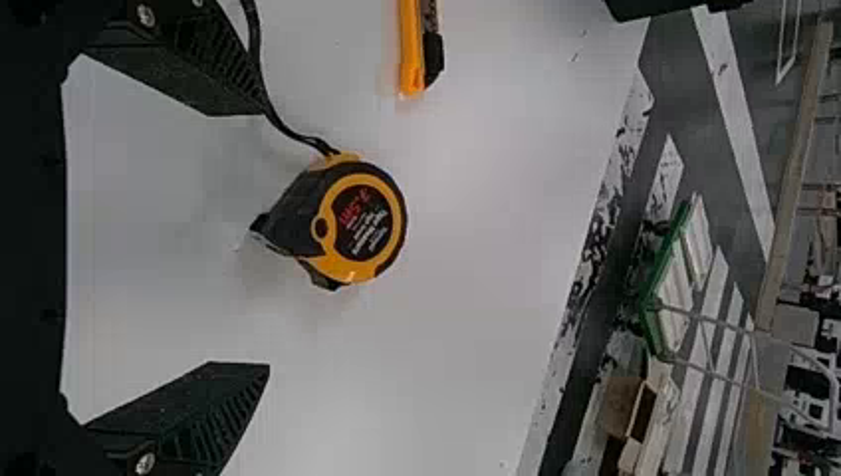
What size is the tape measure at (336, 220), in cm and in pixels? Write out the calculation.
Real size ≈ 7.6 cm
Opposite edges: (296, 179), (384, 268)
Size in the image = √((384 - 296)² + (268 - 179)²) = 125 px
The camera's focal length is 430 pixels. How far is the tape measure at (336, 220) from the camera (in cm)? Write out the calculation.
Depth = focal length · real size / size in the image = 430 · 7.6 / 125 = 26.1 cm
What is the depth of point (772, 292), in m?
5.38
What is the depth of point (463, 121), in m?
0.37
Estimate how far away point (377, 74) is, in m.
0.31
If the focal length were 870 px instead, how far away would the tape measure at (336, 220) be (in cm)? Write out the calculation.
Depth = focal length · real size / size in the image = 870 · 7.6 / 125 = 52.9 cm
